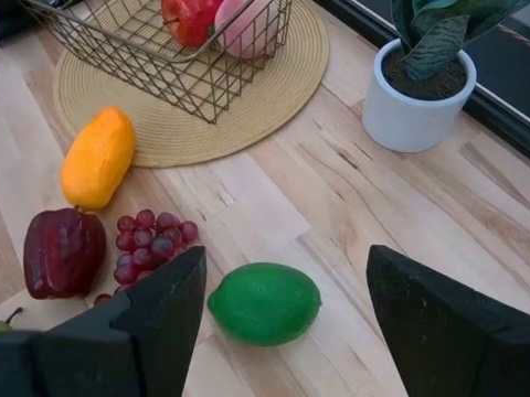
### Is the green lime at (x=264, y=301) narrow enough to fit between fingers with a 0.16 meters opening?
Yes

### Measured from the camera, is the green lime farther or closer than the red apple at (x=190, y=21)?
Closer

### Which is it in the photo: is the red apple up or down from the green lime?
Up

